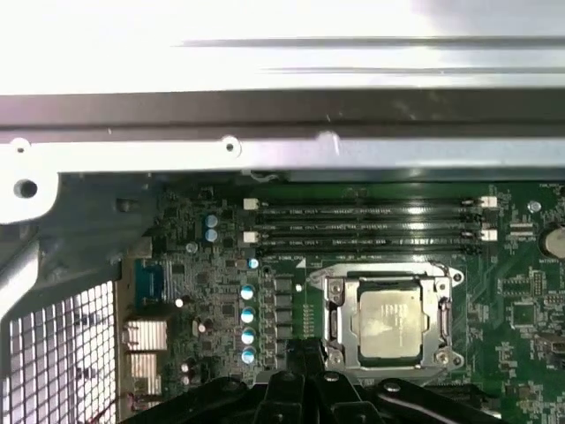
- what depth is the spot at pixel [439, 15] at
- 25.2 cm
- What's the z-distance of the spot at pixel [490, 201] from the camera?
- 21.3 cm
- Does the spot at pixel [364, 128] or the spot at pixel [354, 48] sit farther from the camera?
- the spot at pixel [354, 48]
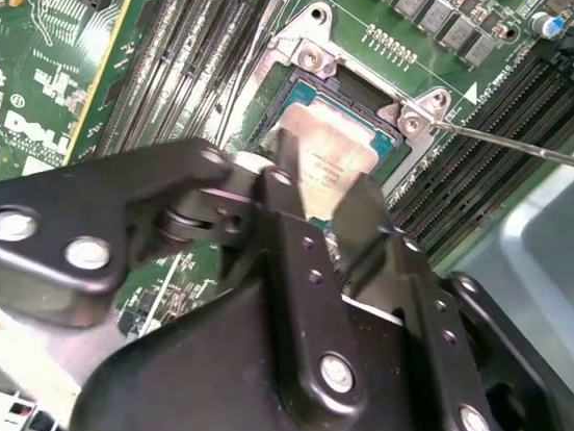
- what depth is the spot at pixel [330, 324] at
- 7.1 cm
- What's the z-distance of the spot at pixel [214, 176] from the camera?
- 10.2 cm
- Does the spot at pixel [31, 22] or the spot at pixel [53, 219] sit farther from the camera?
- the spot at pixel [31, 22]
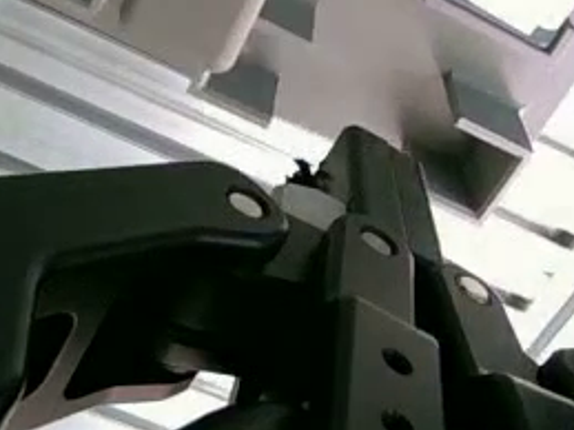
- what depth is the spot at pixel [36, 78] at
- 37.3 cm
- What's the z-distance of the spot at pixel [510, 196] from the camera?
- 39.0 cm
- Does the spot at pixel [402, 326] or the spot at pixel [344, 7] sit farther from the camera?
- the spot at pixel [344, 7]
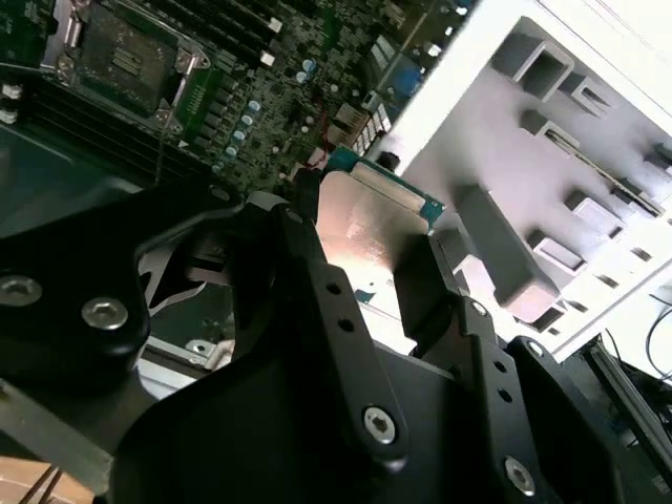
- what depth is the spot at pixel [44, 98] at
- 30.6 cm
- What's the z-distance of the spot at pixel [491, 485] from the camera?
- 6.3 cm
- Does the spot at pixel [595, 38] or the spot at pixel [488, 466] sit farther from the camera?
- the spot at pixel [595, 38]
